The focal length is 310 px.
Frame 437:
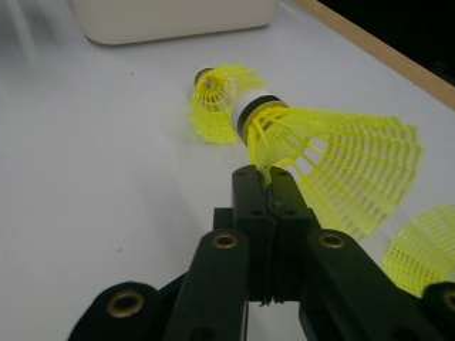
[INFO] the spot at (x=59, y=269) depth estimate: 17.4 centimetres
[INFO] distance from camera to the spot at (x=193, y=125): 26.4 centimetres
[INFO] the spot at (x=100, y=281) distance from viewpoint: 17.3 centimetres
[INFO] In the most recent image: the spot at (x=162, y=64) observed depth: 32.0 centimetres
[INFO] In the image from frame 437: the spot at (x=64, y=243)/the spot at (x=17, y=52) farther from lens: the spot at (x=17, y=52)
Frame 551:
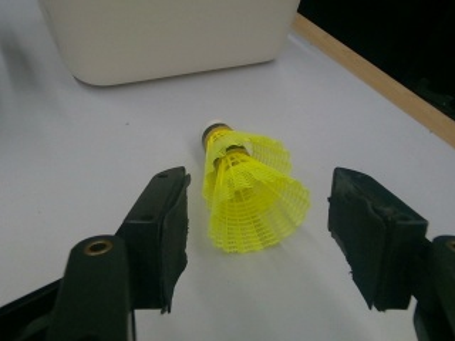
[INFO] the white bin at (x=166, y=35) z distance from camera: 27.4 centimetres
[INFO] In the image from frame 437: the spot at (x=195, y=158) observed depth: 24.1 centimetres
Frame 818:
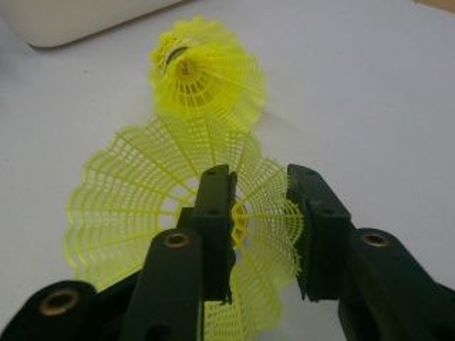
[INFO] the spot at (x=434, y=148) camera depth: 18.2 centimetres
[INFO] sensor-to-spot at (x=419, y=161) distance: 17.7 centimetres
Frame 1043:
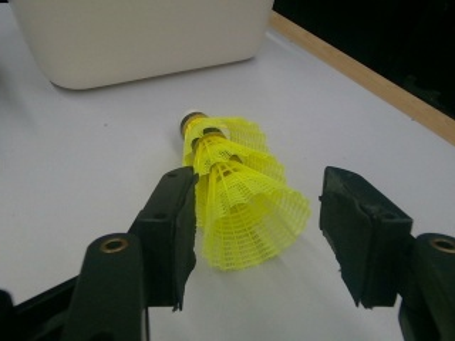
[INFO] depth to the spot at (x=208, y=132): 21.1 centimetres
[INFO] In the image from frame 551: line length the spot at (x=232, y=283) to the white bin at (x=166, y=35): 21.5 centimetres
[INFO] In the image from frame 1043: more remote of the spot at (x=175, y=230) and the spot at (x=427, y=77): the spot at (x=427, y=77)
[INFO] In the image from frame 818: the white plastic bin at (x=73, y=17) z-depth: 27.3 centimetres
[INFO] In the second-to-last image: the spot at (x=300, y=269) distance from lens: 8.3 centimetres
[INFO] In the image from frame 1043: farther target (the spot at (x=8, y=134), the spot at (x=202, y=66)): the spot at (x=202, y=66)
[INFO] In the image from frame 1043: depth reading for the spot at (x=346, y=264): 8.4 centimetres
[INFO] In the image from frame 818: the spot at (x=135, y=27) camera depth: 30.4 centimetres
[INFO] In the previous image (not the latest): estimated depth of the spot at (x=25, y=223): 16.7 centimetres
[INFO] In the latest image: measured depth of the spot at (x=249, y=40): 34.5 centimetres
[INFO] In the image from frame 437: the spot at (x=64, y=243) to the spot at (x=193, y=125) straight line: 13.3 centimetres
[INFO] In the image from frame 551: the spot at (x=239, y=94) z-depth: 32.0 centimetres
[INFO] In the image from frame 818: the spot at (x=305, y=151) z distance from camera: 18.7 centimetres
